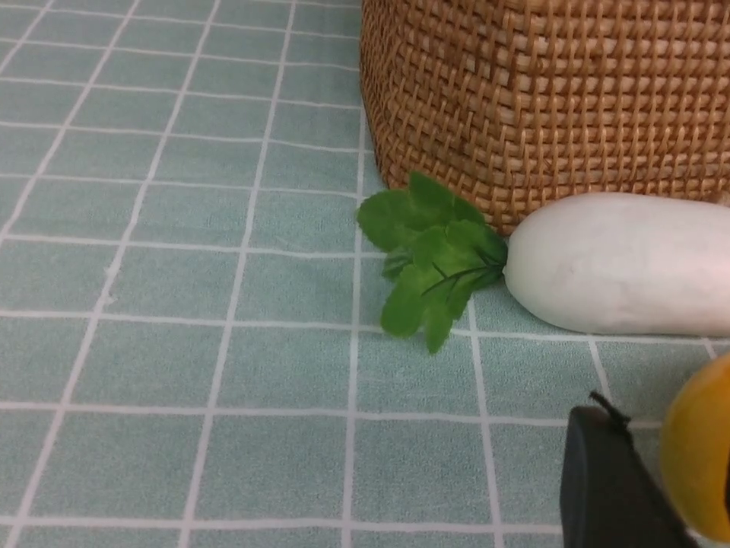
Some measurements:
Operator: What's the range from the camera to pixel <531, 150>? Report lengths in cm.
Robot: 27.6
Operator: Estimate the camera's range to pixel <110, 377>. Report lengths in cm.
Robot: 24.2
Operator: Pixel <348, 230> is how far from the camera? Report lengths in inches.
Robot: 12.0
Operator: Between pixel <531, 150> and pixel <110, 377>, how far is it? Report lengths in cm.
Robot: 18.0
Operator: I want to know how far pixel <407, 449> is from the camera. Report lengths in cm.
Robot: 22.8
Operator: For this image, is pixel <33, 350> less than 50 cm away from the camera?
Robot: Yes
